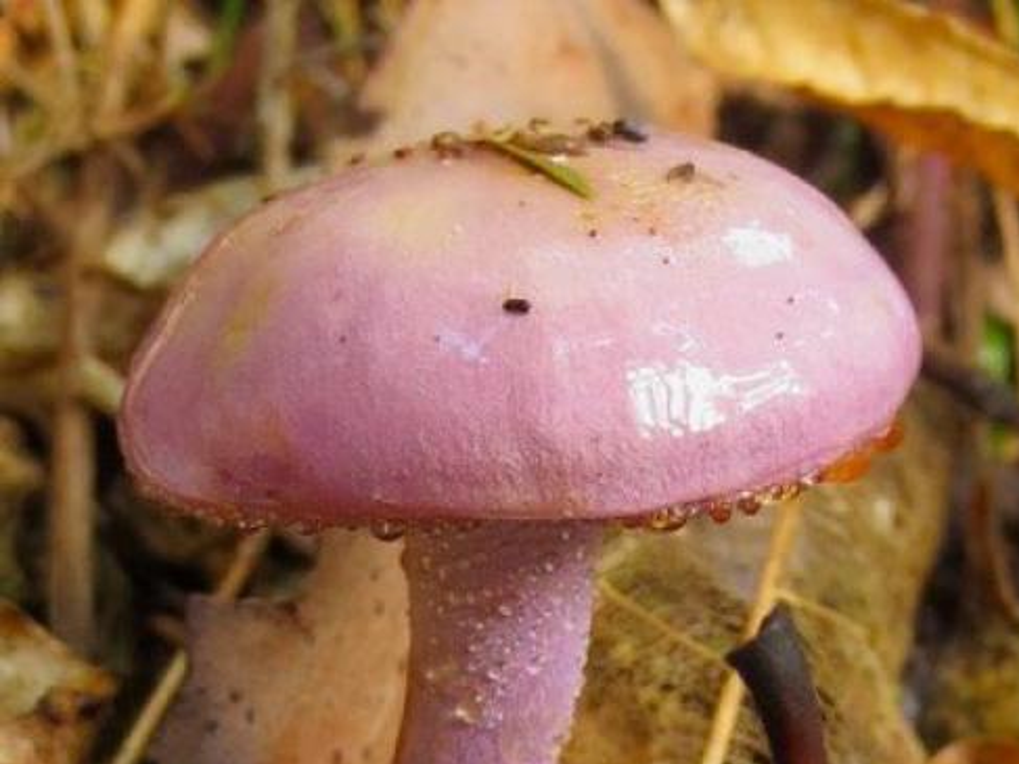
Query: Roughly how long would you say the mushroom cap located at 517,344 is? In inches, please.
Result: 1.5 inches
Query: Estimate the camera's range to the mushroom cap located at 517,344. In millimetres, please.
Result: 126 millimetres
